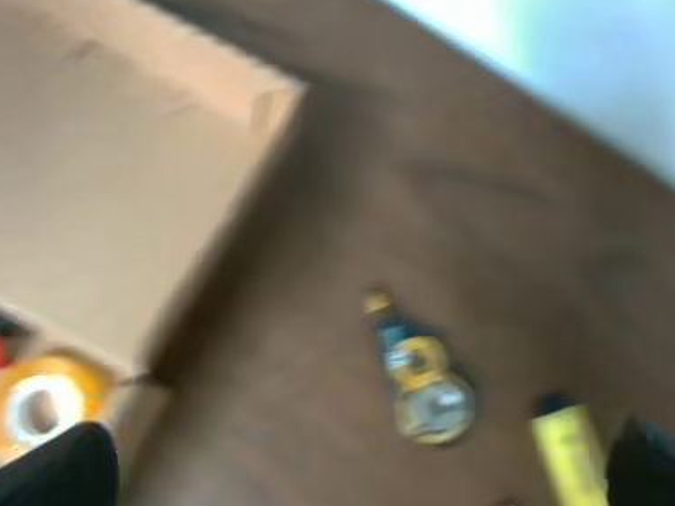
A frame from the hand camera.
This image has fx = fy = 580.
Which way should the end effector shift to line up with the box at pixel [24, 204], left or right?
Should be left.

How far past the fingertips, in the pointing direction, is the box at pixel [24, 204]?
Roughly 16.1 cm.

